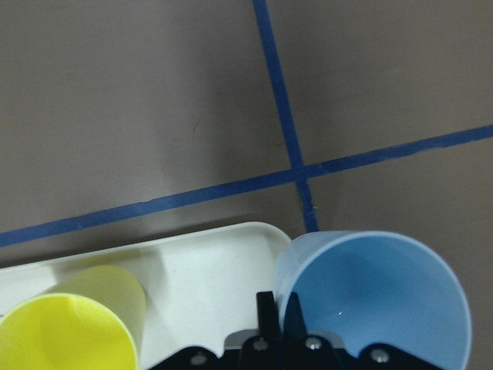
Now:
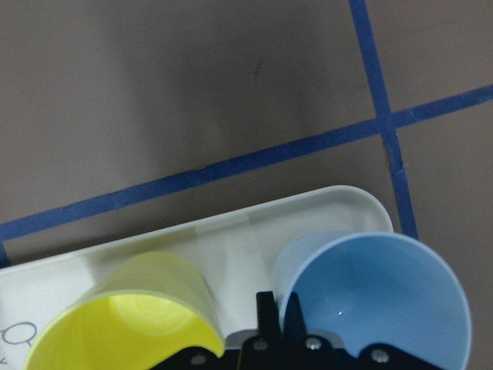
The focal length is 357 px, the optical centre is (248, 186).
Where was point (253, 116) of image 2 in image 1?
[192, 163]
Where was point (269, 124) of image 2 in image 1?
[204, 170]
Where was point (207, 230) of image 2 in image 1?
[149, 251]
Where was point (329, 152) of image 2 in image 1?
[252, 194]
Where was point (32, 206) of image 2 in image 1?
[13, 224]
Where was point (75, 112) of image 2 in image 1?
[52, 153]
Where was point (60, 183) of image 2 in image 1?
[36, 207]
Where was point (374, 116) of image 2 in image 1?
[290, 168]
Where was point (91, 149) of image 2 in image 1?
[62, 182]
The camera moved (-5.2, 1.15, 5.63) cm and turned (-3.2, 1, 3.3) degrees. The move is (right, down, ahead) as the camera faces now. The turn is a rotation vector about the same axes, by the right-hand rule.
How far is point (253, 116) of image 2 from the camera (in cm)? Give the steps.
Same point in image 1: (192, 163)
Lens distortion: small
Without the rotation = (192, 163) rotated by (3.2, -1, -3.3) degrees = (183, 146)
Parallax in x = 183 - 253 = -70 px
Pixels from centre = 183 - 248 = -65 px
Depth = (focal length × move right - pixels from centre × move ahead) / parallax = (357 × (-5.2) - (-65) × 5.63) / (-70) = (-1856.4 - (-365.95)) / (-70) = -1490.45 / (-70) = 21.3 cm
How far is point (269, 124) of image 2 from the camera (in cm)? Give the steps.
Same point in image 1: (204, 170)
Lens distortion: small
Without the rotation = (204, 170) rotated by (3.2, -1, -3.3) degrees = (196, 153)
Parallax in x = 196 - 269 = -73 px
Pixels from centre = 196 - 248 = -52 px
Depth = (focal length × move right - pixels from centre × move ahead) / parallax = (357 × (-5.2) - (-52) × 5.63) / (-73) = (-1856.4 - (-292.76)) / (-73) = -1563.64 / (-73) = 21.4 cm
